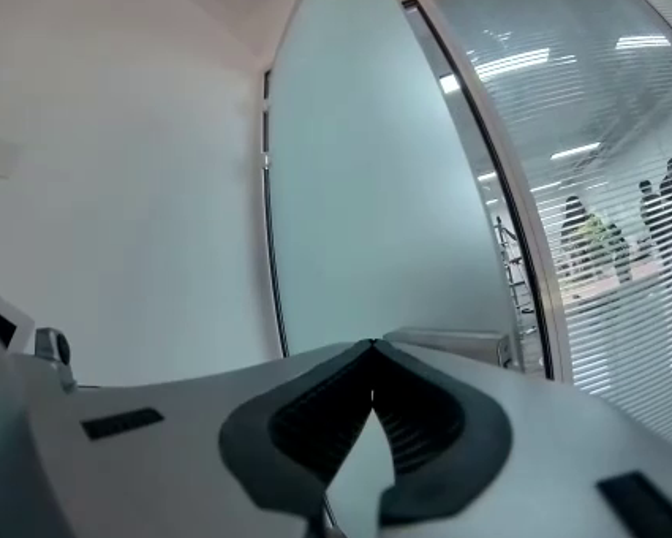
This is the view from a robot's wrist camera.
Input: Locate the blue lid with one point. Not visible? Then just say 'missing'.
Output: missing
